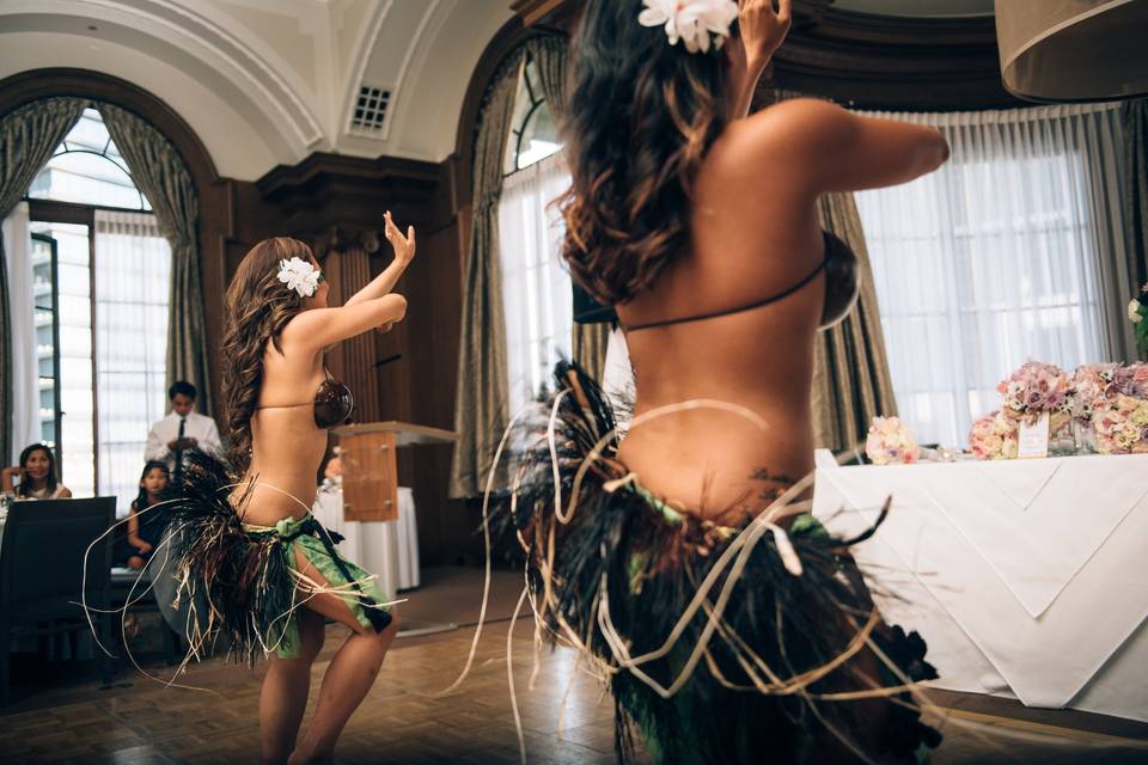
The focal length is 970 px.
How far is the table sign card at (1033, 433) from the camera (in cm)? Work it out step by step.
Edge pixels: (1041, 414), (1041, 458)
Physical size ≈ 14.1 cm
Size in the image = 458 - 414 = 44 px
Depth = focal length · physical size / size in the image = 970 · 14.1 / 44 = 310.8 cm
